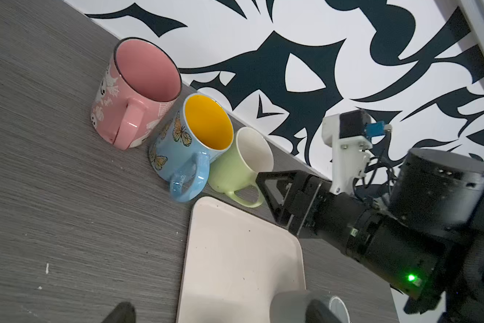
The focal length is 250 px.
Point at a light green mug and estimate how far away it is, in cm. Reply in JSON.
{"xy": [234, 166], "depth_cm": 38.1}
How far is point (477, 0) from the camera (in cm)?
36.9
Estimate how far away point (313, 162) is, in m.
0.747
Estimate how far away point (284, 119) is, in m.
0.626
